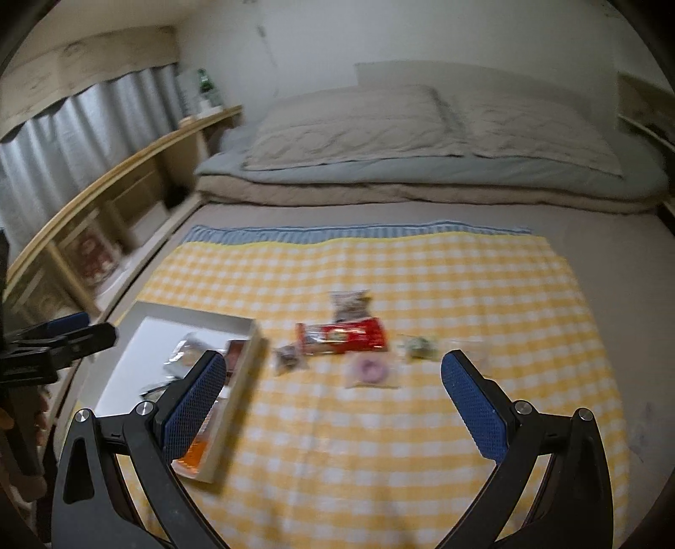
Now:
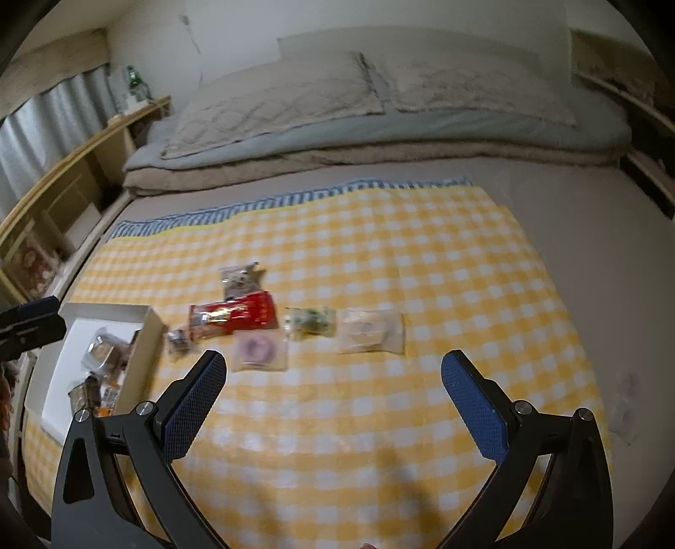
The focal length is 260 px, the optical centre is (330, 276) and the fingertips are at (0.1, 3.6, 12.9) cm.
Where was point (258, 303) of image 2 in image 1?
[372, 328]
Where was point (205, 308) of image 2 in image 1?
[318, 328]
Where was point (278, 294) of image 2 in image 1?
[386, 320]
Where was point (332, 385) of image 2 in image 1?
[437, 402]
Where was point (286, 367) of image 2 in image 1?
[399, 385]
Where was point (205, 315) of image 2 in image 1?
[321, 335]
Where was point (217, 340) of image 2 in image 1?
[327, 358]
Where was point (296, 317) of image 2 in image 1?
[410, 343]
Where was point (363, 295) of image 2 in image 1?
[459, 328]
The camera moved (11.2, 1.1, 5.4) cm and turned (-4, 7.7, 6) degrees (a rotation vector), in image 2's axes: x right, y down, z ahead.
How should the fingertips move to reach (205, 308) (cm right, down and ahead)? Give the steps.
In image 1: (318, 328)
Lens distortion: too large to triangulate
Depth ≈ 32.8 cm
Right of the camera ≈ -17.3 cm
Down from the camera ≈ 4.4 cm
Offset = (right, down, depth) − fingertips = (-17.3, 4.4, 32.8) − (0.1, 3.6, 12.9) = (-17.4, 0.8, 19.9) cm
If I closed now, would that point be between the fingertips? no
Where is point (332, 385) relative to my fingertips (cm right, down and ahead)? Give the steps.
In image 1: (437, 402)
Lens distortion: too large to triangulate
Depth ≈ 26.0 cm
Right of the camera ≈ 0.2 cm
Down from the camera ≈ 11.6 cm
Offset = (right, down, depth) − fingertips = (0.2, 11.6, 26.0) − (0.1, 3.6, 12.9) = (0.1, 8.0, 13.1) cm
If I closed now, would that point be between the fingertips? no
